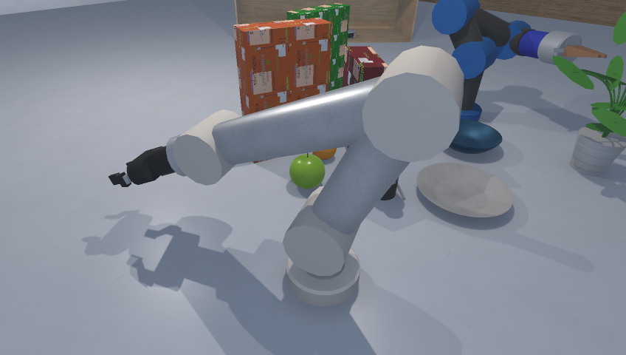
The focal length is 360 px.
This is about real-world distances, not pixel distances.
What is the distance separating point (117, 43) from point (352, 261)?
170.4cm

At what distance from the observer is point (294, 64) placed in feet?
2.566

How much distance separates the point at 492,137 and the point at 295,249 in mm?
706

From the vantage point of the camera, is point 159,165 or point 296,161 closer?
point 159,165

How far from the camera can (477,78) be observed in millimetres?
1015

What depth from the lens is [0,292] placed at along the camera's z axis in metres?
0.550

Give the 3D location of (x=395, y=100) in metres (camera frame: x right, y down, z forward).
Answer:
(0.077, -0.072, 0.335)

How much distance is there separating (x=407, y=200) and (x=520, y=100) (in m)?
0.769

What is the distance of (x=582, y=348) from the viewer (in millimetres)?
497

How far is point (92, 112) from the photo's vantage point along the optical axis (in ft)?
3.548

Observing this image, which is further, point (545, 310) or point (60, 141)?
point (60, 141)

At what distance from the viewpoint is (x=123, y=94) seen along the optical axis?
1.200 metres

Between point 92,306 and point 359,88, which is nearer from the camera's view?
point 359,88

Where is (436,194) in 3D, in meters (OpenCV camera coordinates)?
(0.269, 0.036, 0.776)

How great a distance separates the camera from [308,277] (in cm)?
54.3

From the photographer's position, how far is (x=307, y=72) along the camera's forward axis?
31.84 inches

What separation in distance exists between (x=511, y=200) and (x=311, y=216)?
478 millimetres
